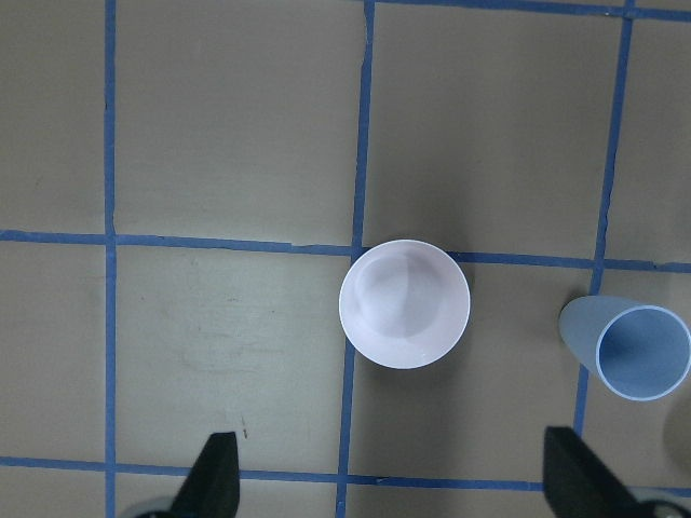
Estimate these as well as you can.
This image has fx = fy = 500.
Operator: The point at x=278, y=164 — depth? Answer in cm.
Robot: 48.3 cm
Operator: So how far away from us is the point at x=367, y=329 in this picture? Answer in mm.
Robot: 498 mm
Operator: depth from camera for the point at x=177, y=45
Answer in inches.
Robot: 18.5 in
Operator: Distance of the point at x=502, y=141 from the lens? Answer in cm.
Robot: 48.1 cm
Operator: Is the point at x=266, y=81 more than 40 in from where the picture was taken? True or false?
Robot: false
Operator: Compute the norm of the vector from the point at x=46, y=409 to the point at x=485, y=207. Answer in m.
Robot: 0.488 m
